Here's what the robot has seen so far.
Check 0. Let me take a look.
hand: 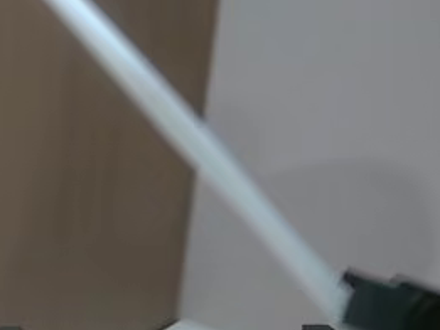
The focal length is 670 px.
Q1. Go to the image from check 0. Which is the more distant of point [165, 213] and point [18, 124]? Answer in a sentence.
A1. Point [165, 213] is deeper.

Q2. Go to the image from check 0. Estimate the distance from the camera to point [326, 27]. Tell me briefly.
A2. 0.783 metres or so.

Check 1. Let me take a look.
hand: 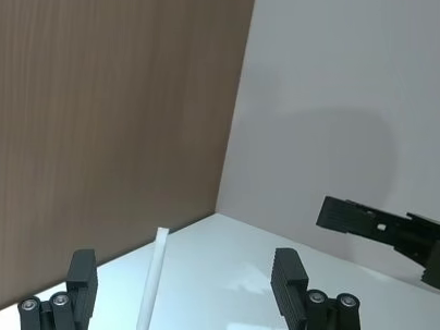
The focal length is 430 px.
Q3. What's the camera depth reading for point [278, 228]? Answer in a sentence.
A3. Its depth is about 0.839 metres.

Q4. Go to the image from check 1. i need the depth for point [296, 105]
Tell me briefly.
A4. 0.780 metres.

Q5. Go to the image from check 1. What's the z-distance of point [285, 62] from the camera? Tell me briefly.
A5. 0.773 metres or so.

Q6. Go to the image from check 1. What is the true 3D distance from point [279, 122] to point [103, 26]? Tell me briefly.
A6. Around 0.410 metres.

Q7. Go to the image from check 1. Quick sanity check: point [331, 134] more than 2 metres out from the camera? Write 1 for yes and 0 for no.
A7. 0

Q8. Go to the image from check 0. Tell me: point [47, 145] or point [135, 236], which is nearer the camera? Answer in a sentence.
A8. Pretty sure it's point [47, 145].

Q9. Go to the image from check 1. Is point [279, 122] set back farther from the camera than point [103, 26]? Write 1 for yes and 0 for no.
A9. 1

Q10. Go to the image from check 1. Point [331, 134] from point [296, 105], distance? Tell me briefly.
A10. Close to 0.079 metres.

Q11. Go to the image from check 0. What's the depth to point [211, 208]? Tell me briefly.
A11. 0.860 metres.

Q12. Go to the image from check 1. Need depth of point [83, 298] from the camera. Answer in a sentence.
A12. It's roughly 0.158 metres from the lens.

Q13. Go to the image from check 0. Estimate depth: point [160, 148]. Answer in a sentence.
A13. Its depth is about 0.764 metres.

